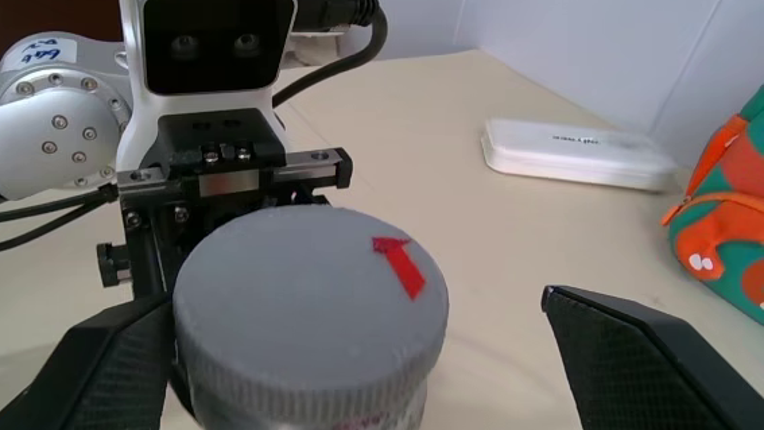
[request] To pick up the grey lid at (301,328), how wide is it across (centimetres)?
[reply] about 4.6 cm
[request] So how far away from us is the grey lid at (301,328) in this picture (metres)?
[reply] about 0.087 m
